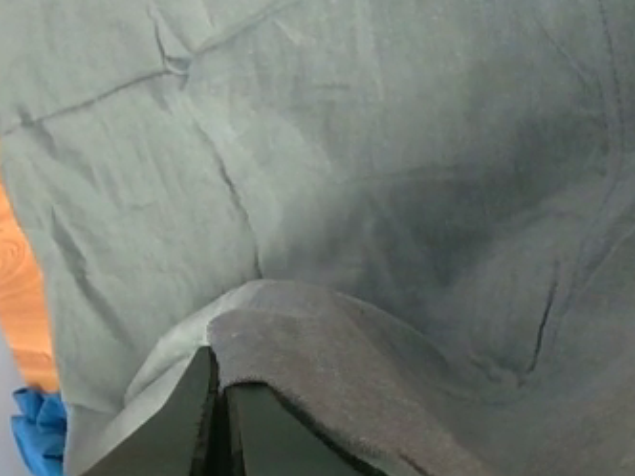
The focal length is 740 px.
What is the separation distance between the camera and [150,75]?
1.378 feet

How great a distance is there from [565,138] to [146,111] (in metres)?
0.258

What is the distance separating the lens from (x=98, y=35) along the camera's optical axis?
0.444 meters

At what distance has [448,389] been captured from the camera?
0.306m

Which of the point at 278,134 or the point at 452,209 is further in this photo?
the point at 278,134

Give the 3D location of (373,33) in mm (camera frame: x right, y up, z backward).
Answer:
(22, 81, -299)

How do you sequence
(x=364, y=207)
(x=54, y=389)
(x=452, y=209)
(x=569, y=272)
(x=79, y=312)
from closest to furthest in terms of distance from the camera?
(x=569, y=272), (x=452, y=209), (x=364, y=207), (x=79, y=312), (x=54, y=389)

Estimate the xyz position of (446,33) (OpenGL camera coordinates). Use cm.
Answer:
(4.6, 7.4, -27.8)

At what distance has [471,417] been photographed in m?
0.298

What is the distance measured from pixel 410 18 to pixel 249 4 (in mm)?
91

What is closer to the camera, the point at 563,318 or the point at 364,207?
the point at 563,318

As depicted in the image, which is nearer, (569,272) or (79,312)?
(569,272)

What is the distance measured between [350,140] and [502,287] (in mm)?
89

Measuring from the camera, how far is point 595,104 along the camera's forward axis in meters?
0.250

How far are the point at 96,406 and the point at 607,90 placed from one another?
0.545m

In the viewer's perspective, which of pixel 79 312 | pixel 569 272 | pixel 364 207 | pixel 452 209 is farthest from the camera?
pixel 79 312

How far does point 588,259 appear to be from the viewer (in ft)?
0.888

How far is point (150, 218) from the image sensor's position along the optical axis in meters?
0.476

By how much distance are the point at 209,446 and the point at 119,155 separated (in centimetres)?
41.0

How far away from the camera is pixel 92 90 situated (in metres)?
0.474

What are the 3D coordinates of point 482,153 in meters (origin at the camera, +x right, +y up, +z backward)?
(0.061, 0.031, -0.285)

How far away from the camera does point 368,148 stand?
32.2 cm

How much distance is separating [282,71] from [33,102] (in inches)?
11.05
